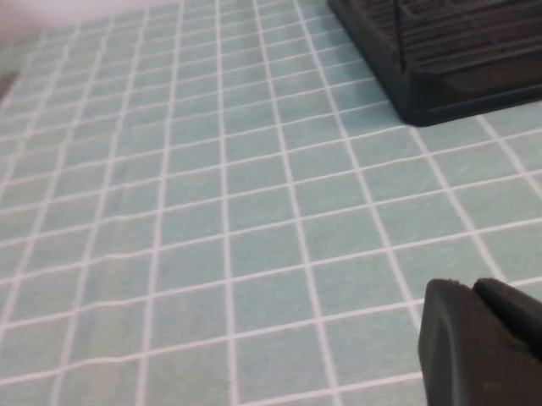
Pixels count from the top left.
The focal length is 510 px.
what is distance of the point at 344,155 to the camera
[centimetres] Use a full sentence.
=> The range from the camera to the point at 344,155 is 39.9 cm.
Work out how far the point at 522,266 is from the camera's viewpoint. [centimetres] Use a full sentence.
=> The range from the camera to the point at 522,266 is 27.7 cm.
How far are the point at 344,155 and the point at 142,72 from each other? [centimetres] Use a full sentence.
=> As the crow flies, the point at 344,155 to the point at 142,72 is 33.6 cm.
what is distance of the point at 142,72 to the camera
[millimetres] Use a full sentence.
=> From the viewpoint of this photo, the point at 142,72 is 628 mm away.
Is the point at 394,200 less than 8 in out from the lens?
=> no
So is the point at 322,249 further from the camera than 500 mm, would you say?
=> no
